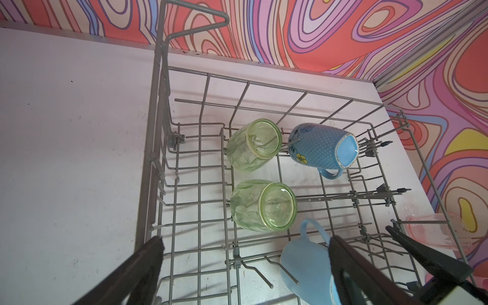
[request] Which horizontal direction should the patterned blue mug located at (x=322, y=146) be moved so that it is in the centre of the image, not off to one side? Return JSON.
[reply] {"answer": "left"}
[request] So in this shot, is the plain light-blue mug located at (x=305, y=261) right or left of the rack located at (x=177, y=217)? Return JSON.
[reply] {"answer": "right"}
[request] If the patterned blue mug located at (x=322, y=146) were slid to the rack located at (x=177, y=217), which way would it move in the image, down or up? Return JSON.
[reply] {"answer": "down"}
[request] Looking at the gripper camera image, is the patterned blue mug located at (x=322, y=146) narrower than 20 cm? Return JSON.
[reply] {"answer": true}
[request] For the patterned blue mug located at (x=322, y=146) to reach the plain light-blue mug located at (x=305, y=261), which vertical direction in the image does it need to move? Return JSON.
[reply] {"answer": "down"}
